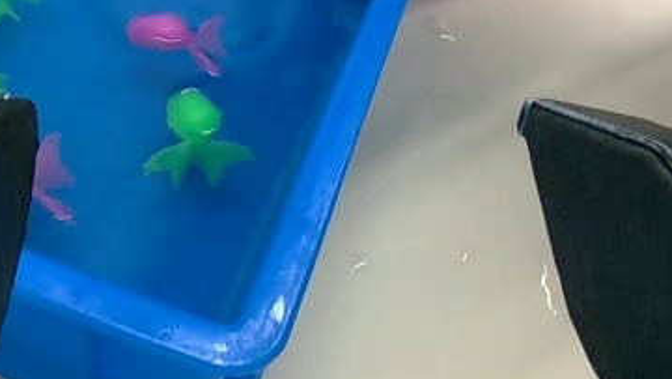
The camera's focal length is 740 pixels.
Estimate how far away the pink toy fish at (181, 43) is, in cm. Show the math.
True span ≈ 3.6 cm
Edge pixels: (130, 40), (223, 47)
Span in pixels = √((223 - 130)² + (47 - 40)²) = 93 px
Distance = focal length · true span / span in pixels = 740 · 3.6 / 93 = 28.6 cm
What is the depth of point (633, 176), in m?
0.07
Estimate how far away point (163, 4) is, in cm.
30.3
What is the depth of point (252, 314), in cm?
15.0
